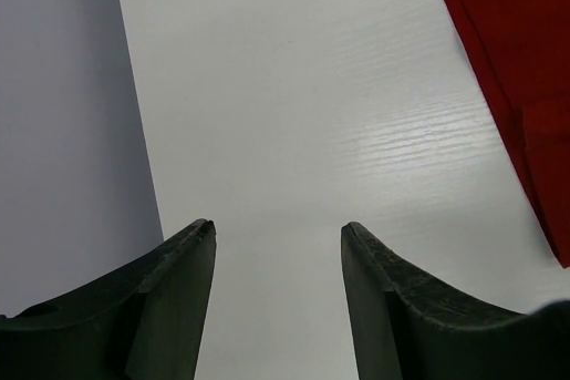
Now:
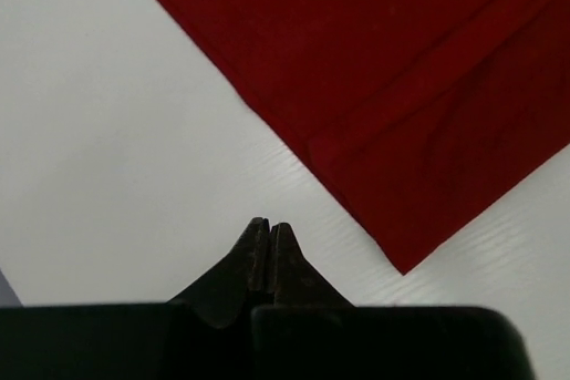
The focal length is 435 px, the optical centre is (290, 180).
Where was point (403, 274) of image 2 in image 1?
[563, 267]
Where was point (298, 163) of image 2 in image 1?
[491, 124]
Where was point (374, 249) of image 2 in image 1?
[538, 235]
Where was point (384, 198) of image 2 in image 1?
out of view
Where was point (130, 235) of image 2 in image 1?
[285, 139]
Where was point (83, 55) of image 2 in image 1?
out of view
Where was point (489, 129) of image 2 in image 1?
out of view
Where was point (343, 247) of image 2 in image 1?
[505, 222]
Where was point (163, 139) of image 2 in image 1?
[359, 58]
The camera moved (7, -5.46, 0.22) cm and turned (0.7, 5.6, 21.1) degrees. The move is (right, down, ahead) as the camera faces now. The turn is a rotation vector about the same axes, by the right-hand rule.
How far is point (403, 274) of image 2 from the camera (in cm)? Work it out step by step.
Same point in image 1: (563, 267)
Lens distortion: small
Without the rotation = (563, 267) rotated by (-0.7, -5.6, -21.1) degrees = (521, 176)
Parallax in x = 521 − 403 = 118 px
Pixels from centre = 521 − 290 = 231 px
Depth = (focal length × move right − pixels from centre × move ahead) / parallax = (435 × 7 − 231 × 0.22) / 118 = (3045 − 50.82) / 118 = 2994.18 / 118 = 25.4 cm
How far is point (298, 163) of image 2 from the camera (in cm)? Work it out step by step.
Same point in image 1: (491, 124)
Lens distortion: small
Without the rotation = (491, 124) rotated by (-0.7, -5.6, -21.1) degrees = (411, 73)
Parallax in x = 411 − 298 = 113 px
Pixels from centre = 411 − 290 = 121 px
Depth = (focal length × move right − pixels from centre × move ahead) / parallax = (435 × 7 − 121 × 0.22) / 113 = (3045 − 26.62) / 113 = 3018.38 / 113 = 26.7 cm
